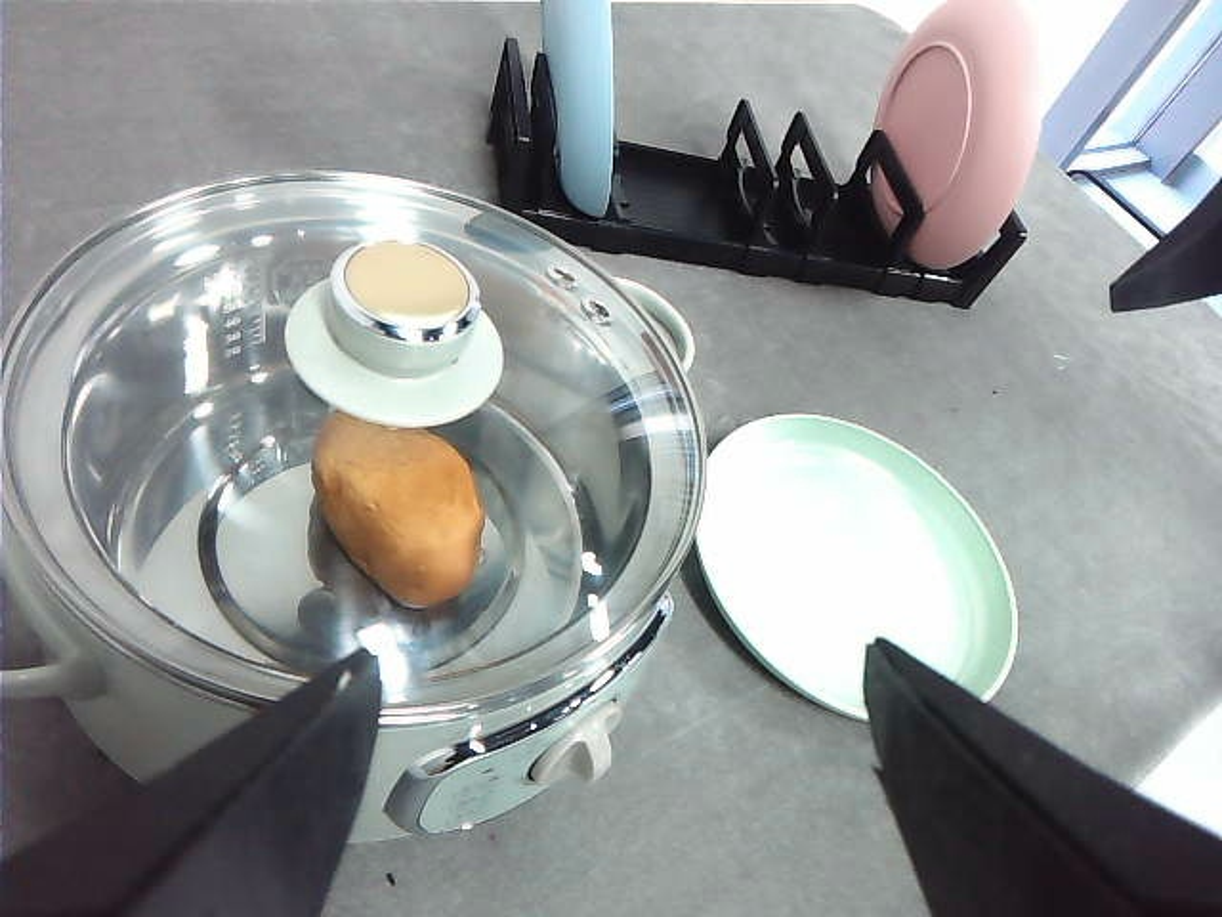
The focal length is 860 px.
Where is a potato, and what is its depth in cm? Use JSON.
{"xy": [396, 491], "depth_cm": 33.9}
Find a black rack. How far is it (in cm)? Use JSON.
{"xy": [745, 211], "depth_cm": 68.8}
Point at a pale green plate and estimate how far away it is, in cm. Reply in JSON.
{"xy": [833, 539], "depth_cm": 54.1}
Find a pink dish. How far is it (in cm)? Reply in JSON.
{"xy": [957, 115], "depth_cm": 62.1}
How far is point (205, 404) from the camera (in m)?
0.371
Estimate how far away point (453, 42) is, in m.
0.752
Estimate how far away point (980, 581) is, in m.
0.549
